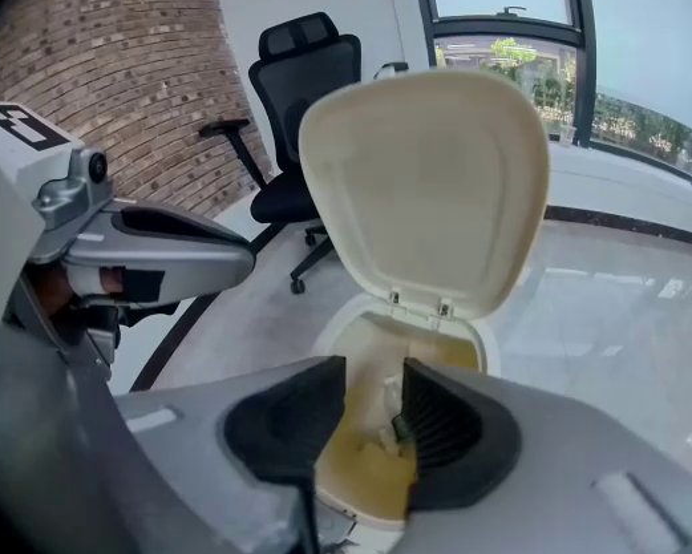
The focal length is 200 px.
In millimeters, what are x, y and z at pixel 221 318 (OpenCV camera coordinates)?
(-634, 213, 953)

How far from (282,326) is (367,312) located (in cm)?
64.2

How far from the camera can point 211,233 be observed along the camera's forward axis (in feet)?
0.357

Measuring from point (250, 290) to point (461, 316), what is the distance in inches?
41.43

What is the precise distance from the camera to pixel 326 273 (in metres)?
0.971

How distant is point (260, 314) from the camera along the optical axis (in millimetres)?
900

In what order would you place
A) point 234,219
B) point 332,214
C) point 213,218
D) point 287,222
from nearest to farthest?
1. point 332,214
2. point 287,222
3. point 213,218
4. point 234,219

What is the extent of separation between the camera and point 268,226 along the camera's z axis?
1374 mm

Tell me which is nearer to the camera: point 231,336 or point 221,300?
point 231,336

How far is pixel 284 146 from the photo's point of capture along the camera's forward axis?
2.654ft

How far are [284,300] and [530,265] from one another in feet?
3.661

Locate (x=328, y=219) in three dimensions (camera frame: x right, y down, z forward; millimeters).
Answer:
(-18, -57, 197)

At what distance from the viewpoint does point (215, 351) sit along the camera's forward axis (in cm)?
81.8

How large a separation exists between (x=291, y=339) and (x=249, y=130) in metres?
1.309

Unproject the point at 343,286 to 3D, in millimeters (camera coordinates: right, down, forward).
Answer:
(-12, 41, 883)

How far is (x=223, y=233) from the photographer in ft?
0.369

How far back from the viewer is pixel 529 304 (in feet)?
1.803

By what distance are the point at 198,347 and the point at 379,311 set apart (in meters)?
1.005

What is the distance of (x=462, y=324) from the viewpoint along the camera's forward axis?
8.16 inches

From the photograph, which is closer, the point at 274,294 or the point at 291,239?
the point at 274,294

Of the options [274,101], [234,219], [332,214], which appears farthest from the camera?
[234,219]

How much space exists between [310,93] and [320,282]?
2.802 feet

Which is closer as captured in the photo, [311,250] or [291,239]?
[311,250]
